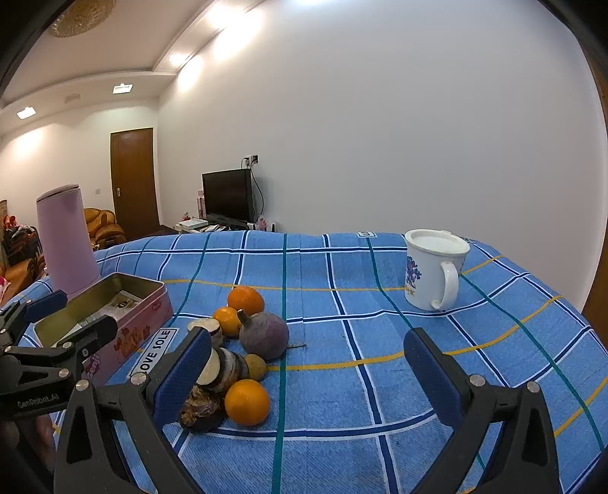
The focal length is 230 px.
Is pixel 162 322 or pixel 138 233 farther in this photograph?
pixel 138 233

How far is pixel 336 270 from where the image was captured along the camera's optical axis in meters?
0.39

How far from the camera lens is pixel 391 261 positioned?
38.7cm

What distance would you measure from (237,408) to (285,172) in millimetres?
1663

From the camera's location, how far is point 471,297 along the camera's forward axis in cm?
29.0

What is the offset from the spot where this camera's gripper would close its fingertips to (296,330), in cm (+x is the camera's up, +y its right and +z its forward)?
(-4.4, -1.3, 13.9)

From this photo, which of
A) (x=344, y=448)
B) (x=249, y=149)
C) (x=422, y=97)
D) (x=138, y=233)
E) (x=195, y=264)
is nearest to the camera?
(x=344, y=448)

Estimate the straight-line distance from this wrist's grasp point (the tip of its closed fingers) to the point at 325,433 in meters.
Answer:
0.10

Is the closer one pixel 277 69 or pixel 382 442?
pixel 382 442

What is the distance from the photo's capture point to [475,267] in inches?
13.14

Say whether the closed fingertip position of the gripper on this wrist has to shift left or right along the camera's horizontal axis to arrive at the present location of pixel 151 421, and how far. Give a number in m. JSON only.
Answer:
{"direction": "left", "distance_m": 0.045}

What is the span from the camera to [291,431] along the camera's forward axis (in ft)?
0.47

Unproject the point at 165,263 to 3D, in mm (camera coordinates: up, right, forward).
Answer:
(-3, -267, 385)

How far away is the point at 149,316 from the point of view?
24.0 cm

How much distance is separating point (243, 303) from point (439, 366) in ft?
0.77

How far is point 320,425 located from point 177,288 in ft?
1.00

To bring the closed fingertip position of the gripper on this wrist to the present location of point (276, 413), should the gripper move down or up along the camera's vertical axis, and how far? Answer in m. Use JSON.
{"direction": "down", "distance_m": 0.088}

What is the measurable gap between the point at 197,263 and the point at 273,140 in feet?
5.00

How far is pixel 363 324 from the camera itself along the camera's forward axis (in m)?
0.27

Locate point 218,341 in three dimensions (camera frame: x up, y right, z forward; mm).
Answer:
(-83, -92, 223)

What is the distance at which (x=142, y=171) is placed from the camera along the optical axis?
3210 millimetres

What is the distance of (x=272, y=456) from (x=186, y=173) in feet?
10.54

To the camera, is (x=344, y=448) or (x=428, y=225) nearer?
(x=344, y=448)

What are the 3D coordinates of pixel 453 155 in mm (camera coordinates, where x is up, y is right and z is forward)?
(528, 729, 910)

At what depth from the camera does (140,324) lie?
225mm

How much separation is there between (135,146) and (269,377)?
463.3cm

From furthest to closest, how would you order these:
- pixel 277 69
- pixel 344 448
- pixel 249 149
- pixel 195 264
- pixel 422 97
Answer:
pixel 249 149 > pixel 277 69 > pixel 422 97 > pixel 195 264 > pixel 344 448
